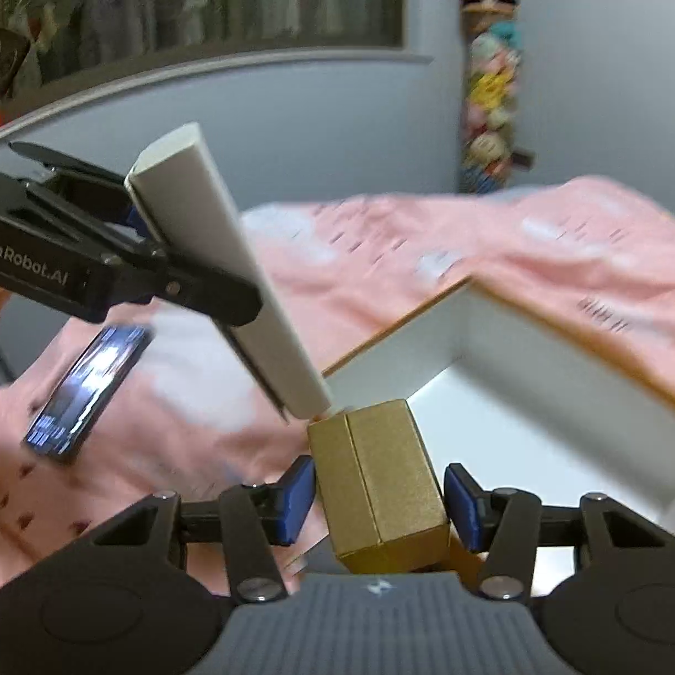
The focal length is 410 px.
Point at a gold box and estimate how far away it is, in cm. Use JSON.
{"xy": [381, 496], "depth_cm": 11.9}
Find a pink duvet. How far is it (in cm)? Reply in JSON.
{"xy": [586, 249], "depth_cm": 57.5}
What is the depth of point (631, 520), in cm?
7.3
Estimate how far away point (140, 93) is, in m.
0.861
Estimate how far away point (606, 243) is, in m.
0.620
